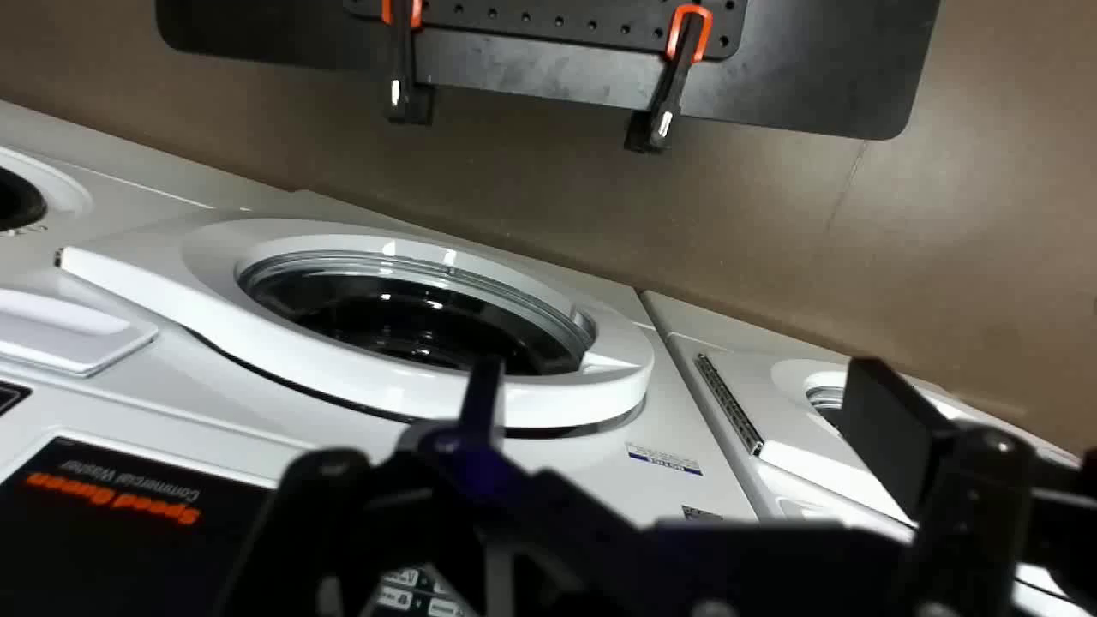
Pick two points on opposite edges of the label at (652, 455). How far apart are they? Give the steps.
True span ≈ 7.5 cm
Opposite edges: (627, 449), (700, 468)
Apparent span = √((700 − 627)² + (468 − 449)²) = 75 px
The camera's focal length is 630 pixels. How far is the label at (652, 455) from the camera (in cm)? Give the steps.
Depth = focal length × true span ÷ apparent span = 630 × 7.5 ÷ 75 = 63.0 cm
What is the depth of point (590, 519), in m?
0.088
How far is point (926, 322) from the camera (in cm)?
133.1
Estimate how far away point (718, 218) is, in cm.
125.7
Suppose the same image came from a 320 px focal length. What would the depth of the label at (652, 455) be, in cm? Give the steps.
Depth = focal length × true span ÷ apparent span = 320 × 7.5 ÷ 75 = 32.0 cm
